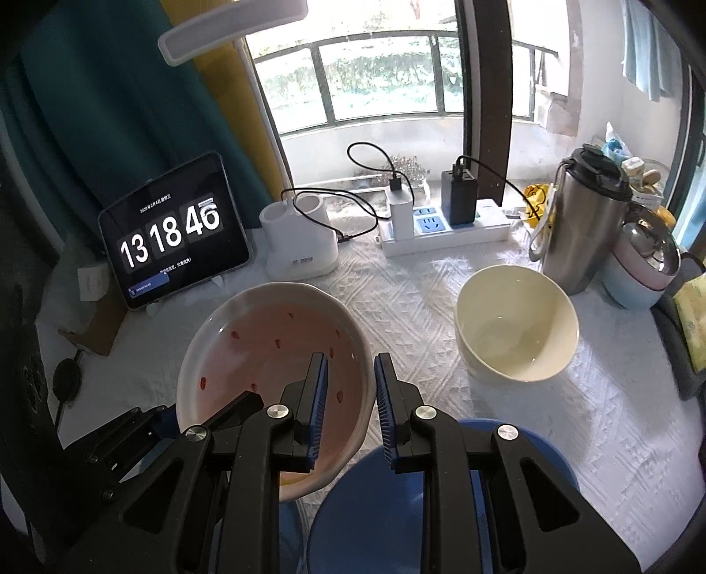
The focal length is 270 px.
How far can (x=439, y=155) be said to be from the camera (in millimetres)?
1558

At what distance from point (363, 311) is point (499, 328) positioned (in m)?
0.15

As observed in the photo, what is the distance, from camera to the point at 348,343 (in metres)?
0.14

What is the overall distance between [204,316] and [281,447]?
326mm

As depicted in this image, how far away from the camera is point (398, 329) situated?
0.28 metres

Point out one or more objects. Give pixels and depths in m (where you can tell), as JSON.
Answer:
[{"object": "cream bowl", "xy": [516, 327], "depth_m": 0.244}, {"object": "power strip", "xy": [446, 225], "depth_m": 0.342}, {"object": "bench", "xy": [441, 309], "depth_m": 0.289}, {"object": "tablet", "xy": [177, 230], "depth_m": 0.339}, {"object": "steel flask", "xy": [583, 221]}, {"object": "white holder", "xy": [300, 239], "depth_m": 0.355}]

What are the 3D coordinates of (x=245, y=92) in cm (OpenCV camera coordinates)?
(-12.9, -24.2, 25.3)

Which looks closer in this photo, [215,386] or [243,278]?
[215,386]

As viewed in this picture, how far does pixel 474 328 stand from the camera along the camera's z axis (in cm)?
24.7

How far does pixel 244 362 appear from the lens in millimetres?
170

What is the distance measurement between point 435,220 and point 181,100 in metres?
0.38

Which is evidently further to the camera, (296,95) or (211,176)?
(296,95)

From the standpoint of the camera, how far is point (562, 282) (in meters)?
0.26

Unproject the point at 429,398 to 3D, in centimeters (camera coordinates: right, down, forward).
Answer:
(7.4, 10.1, 22.9)

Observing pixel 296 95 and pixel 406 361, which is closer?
pixel 406 361

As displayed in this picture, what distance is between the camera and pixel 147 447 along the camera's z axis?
114 millimetres

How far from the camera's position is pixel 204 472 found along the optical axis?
2.17 inches

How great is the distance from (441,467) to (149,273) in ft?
1.48
